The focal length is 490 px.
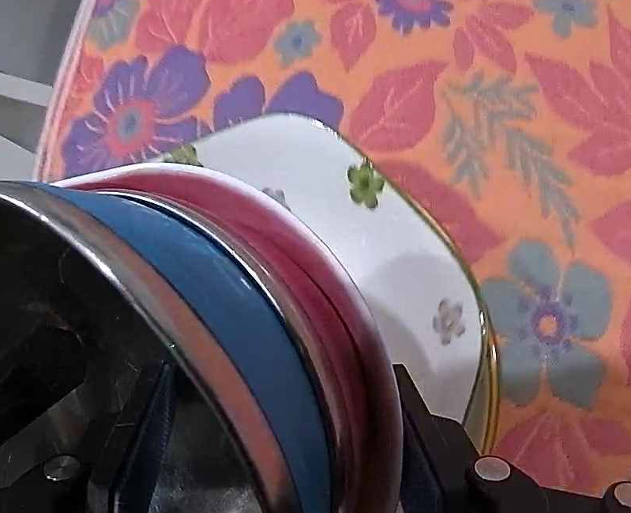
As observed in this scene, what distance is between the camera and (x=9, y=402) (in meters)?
0.097

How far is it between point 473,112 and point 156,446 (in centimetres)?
18.5

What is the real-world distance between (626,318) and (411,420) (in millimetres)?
125

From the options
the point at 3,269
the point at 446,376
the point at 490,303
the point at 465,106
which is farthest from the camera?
the point at 465,106

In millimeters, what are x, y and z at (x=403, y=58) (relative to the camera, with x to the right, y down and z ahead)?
(45, -96, 222)

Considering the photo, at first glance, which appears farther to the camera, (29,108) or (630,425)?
(29,108)

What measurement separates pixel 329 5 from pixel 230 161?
121 mm

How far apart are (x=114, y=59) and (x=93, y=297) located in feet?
0.786

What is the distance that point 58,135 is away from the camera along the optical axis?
29.7cm

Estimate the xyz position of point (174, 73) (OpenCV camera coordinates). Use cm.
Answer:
(-8.4, -11.2, 27.3)

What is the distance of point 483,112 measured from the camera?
0.203 m

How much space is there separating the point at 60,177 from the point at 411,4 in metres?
0.241

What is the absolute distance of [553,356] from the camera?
0.172m

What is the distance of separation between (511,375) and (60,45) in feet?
3.938

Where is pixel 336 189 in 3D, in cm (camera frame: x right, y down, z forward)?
(0.8, -2.4, 17.6)

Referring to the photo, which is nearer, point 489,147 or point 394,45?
point 489,147

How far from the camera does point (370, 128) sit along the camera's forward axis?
8.65 inches

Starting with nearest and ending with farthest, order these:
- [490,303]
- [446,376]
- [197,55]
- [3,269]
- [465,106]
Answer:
1. [3,269]
2. [446,376]
3. [490,303]
4. [465,106]
5. [197,55]

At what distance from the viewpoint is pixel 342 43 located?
0.236m

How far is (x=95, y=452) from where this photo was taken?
0.076m

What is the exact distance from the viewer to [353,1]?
0.786 ft

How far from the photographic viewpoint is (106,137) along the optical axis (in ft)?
0.921

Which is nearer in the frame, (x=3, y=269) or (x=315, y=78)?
(x=3, y=269)
